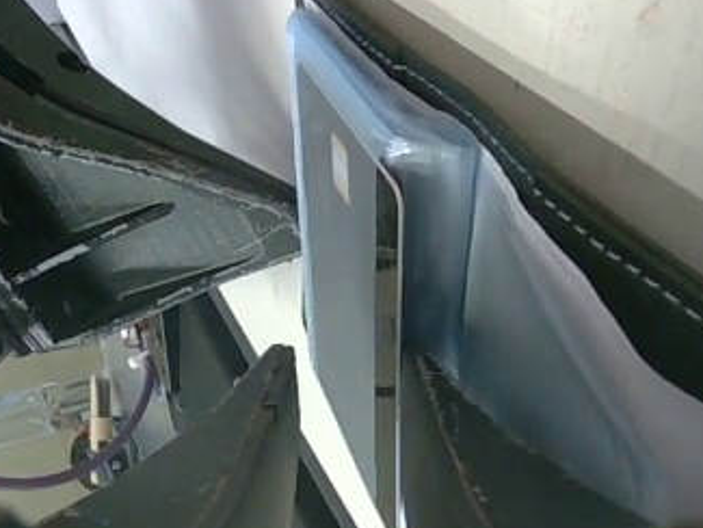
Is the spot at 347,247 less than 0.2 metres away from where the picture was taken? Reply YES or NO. YES.
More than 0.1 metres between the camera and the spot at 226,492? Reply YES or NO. NO.
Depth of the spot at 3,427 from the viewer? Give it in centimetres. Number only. 90
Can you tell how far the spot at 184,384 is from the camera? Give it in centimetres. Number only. 45
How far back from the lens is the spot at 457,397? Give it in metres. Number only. 0.11
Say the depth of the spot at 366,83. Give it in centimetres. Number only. 14
